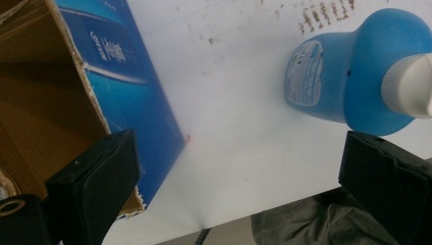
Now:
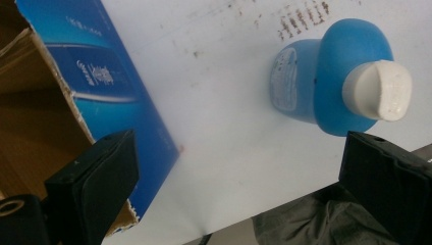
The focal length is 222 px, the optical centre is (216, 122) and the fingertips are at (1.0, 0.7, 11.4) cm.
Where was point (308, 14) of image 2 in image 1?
[332, 8]
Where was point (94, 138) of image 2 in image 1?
[104, 116]
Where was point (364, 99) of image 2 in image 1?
[410, 94]
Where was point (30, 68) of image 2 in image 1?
[39, 36]
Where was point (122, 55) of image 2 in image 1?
[135, 35]
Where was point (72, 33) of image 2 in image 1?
[87, 2]
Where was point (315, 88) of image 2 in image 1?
[348, 82]
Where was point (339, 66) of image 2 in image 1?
[379, 58]
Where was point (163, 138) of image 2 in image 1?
[170, 125]
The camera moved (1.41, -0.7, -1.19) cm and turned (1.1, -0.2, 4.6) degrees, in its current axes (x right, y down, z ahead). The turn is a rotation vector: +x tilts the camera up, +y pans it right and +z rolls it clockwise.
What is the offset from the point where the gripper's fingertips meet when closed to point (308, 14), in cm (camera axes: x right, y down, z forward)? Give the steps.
In image 1: (332, 8)
Lens distortion: small
Corrected for the turn = (332, 8) rotated by (-1.1, 0.2, -4.6) degrees = (323, 4)
Disparity in x = 323 - 308 = 15 px
Pixels from centre = 323 - 216 = 107 px
Depth = (focal length * move right - pixels from centre * move ahead) / disparity = (222 * 1.41 - 107 * (-1.19)) / 15 = (313.02 - (-127.33)) / 15 = 440.35 / 15 = 29.4 cm
Right of the camera ≈ 12.3 cm
Down from the camera ≈ -14.4 cm
From the fingertips = (right, down, depth) - fingertips = (12.3, -14.4, 29.4) - (1.0, 0.7, 11.4) = (11.3, -15.1, 18.0) cm
Would the fingertips close on that exact spot? no
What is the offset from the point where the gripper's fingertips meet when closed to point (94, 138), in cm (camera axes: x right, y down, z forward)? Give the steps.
In image 1: (104, 116)
Lens distortion: small
Corrected for the turn = (104, 116) rotated by (-1.1, 0.2, -4.6) degrees = (105, 129)
Disparity in x = 105 - 94 = 11 px
Pixels from centre = 105 - 216 = -111 px
Depth = (focal length * move right - pixels from centre * move ahead) / disparity = (222 * 1.41 - (-111) * (-1.19)) / 11 = (313.02 - 132.09) / 11 = 180.93 / 11 = 16.4 cm
Right of the camera = (x - centre x) * depth / focal length = (94 - 216) * 16.4 / 222 = -9.0 cm
Down from the camera = (y - centre y) * depth / focal length = (138 - 122) * 16.4 / 222 = 1.2 cm
From the fingertips = (right, down, depth) - fingertips = (-9.0, 1.2, 16.4) - (1.0, 0.7, 11.4) = (-10.0, 0.5, 5.0) cm
Would the fingertips close on that exact spot? no
